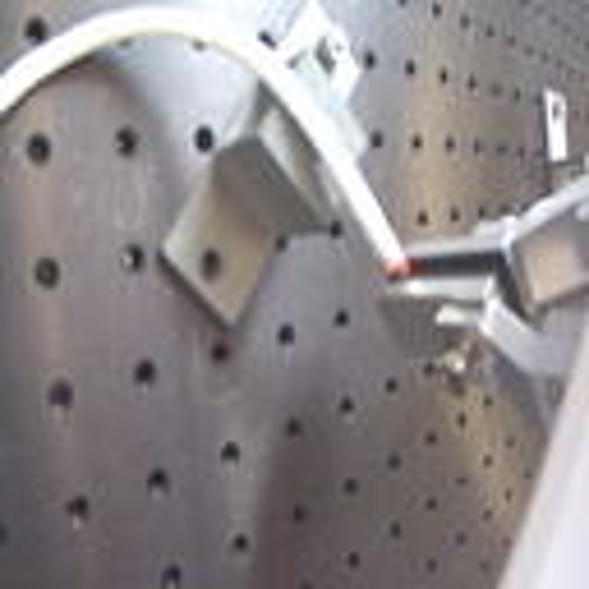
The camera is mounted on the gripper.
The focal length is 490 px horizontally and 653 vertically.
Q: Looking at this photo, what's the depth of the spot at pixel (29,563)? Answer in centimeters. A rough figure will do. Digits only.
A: 10
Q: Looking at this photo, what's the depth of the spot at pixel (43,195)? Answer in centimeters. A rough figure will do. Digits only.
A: 11
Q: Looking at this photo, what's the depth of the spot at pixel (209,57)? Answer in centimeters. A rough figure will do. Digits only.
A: 13
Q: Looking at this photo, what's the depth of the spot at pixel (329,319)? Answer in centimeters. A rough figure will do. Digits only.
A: 16
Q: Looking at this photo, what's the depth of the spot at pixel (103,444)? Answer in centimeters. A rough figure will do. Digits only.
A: 12
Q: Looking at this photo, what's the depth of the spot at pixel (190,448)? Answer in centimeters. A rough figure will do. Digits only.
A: 13
